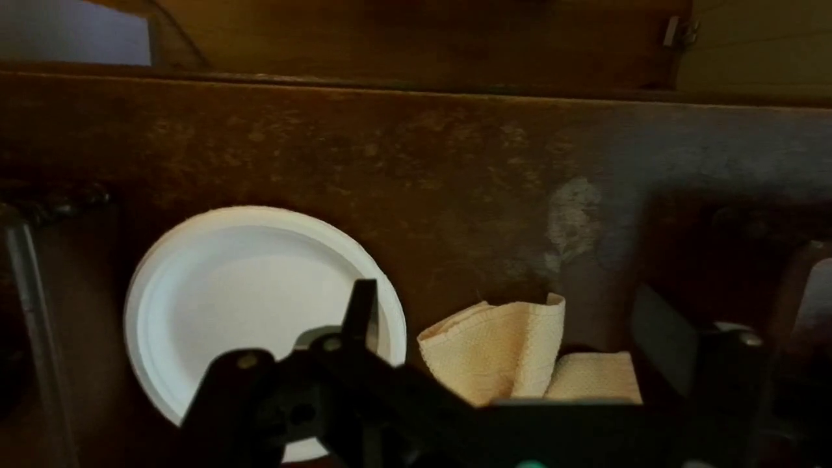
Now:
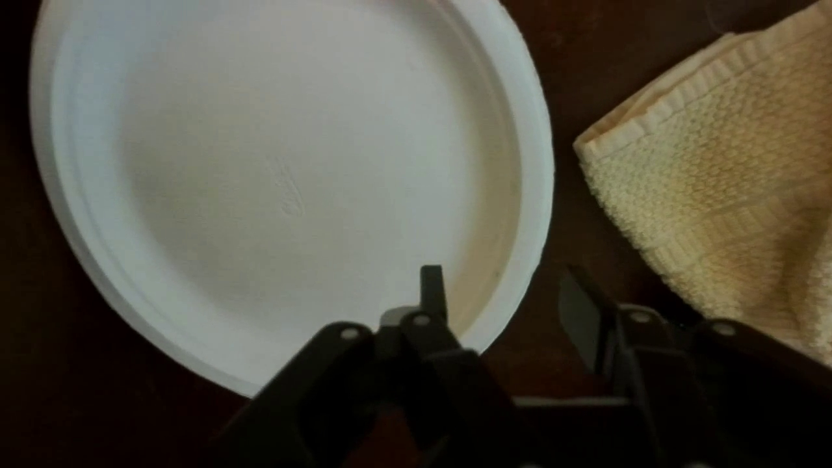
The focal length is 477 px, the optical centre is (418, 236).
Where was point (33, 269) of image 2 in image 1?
[108, 383]
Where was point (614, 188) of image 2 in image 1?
[433, 361]
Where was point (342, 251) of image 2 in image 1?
hidden
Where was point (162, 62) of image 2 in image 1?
[210, 278]
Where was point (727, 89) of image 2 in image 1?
[481, 326]
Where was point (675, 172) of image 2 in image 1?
[461, 355]
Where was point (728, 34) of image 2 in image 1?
[484, 301]
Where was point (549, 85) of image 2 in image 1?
[408, 310]
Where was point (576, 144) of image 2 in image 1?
[417, 339]
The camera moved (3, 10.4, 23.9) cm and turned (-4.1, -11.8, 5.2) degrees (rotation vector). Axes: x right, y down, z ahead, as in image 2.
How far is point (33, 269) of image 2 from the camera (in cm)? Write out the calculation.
Same point in image 1: (108, 383)
Lens distortion: small
With the camera's turn undone = (108, 383) rotated by (4.1, 11.8, -5.2) degrees = (248, 354)
Parallax in x = 248 − 33 = 215 px
Pixels from centre = 248 − 418 = -170 px
Depth = (focal length × move right − pixels from centre × move ahead) ÷ parallax = (477 × 3 − (-170) × 23.9) ÷ 215 = (1431 − (-4063)) ÷ 215 = 5494 ÷ 215 = 25.6 cm
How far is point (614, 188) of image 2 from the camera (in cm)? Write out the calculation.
Same point in image 1: (433, 361)
Lens distortion: small
With the camera's turn undone = (433, 361) rotated by (4.1, 11.8, -5.2) degrees = (542, 322)
Parallax in y = 322 − 188 = 134 px
Pixels from centre = 322 − 236 = 86 px
Depth = (focal length × move down − pixels from centre × move ahead) ÷ parallax = (477 × 10.4 − 86 × 23.9) ÷ 134 = (4960.8 − 2055.4) ÷ 134 = 2905.4 ÷ 134 = 21.7 cm
